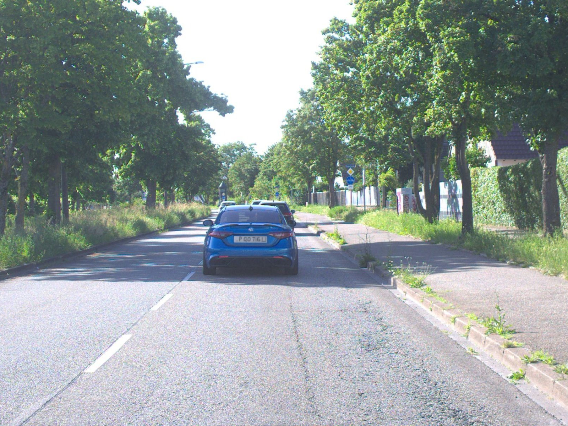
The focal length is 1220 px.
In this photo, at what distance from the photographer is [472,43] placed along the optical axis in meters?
24.4

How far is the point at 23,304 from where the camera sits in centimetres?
1863

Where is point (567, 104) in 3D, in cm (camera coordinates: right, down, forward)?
(593, -226, 2542)

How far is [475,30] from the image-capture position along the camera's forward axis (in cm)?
2990

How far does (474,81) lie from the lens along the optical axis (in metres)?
27.4

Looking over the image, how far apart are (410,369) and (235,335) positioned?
10.7 ft

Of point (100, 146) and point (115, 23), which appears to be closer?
point (115, 23)

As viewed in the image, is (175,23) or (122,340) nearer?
(122,340)

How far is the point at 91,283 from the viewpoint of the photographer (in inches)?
929

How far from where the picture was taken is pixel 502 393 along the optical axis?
10.1 metres

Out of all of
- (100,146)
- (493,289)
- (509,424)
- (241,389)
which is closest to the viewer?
(509,424)

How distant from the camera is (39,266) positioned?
27.3 meters

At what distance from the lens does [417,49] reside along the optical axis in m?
26.7

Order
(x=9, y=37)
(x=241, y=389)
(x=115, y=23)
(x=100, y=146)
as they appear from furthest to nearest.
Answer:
(x=100, y=146)
(x=115, y=23)
(x=9, y=37)
(x=241, y=389)

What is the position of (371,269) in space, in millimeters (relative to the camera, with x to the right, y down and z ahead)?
(1975, 1267, 27283)

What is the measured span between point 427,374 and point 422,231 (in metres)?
29.4

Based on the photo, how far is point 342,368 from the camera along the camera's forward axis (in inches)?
452

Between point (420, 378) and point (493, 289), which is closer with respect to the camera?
point (420, 378)

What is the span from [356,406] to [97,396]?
2076 mm

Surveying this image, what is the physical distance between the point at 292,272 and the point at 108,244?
17.1 meters

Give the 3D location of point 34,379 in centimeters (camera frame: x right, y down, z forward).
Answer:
(-219, 145, 1069)

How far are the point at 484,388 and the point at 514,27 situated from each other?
662 inches

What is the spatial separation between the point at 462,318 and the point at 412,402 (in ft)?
18.4
